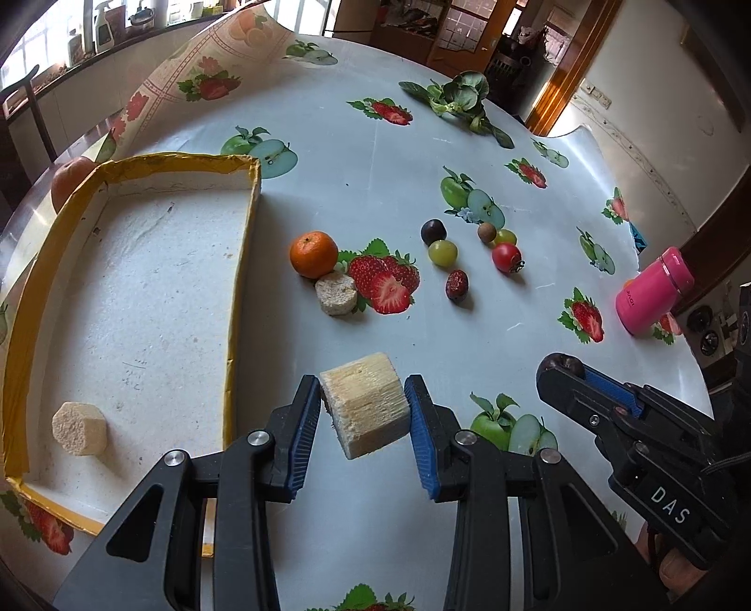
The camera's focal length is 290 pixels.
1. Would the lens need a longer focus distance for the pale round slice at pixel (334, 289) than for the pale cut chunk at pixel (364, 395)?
yes
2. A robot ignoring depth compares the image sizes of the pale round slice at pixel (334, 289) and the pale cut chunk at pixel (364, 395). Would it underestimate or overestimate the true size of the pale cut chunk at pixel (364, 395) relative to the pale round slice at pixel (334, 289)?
overestimate
